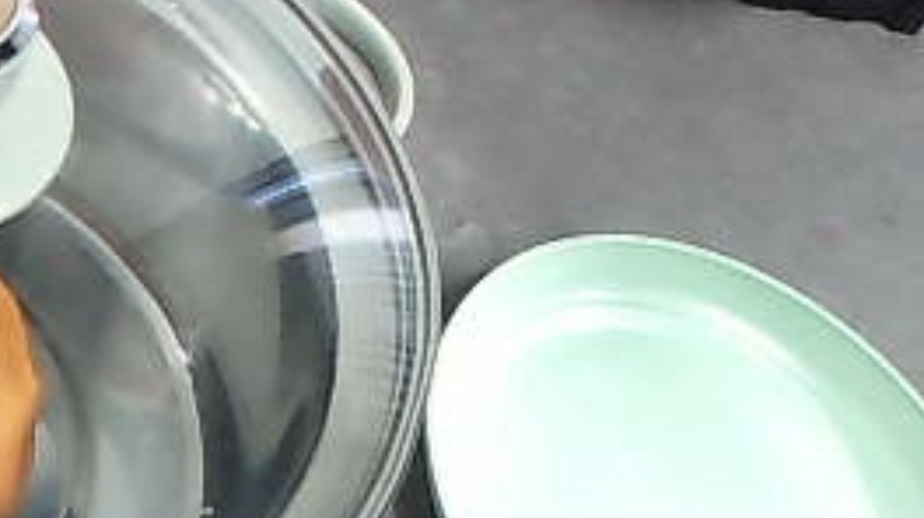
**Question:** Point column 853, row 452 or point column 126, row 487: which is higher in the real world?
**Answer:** point column 126, row 487

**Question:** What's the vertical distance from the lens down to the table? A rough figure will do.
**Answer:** 39 cm

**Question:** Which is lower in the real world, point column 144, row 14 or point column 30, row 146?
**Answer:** point column 144, row 14

